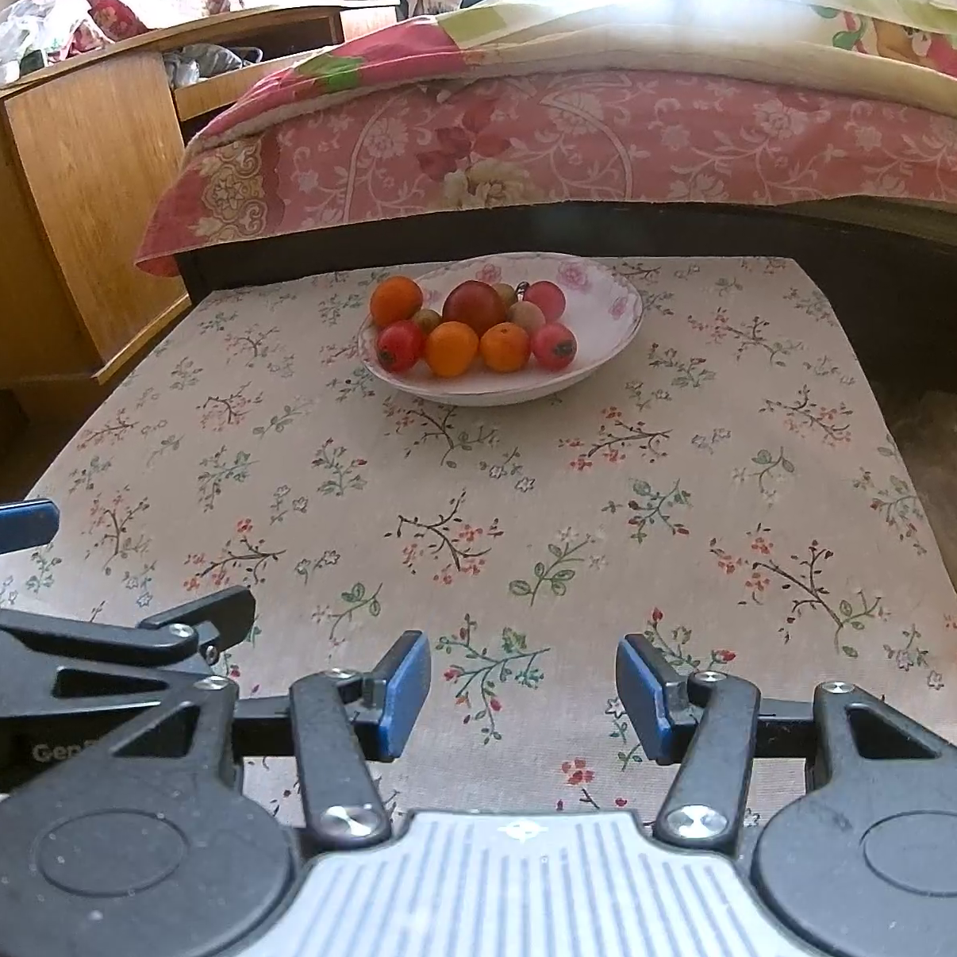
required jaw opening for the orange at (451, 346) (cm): 3
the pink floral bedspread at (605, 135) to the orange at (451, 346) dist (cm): 23
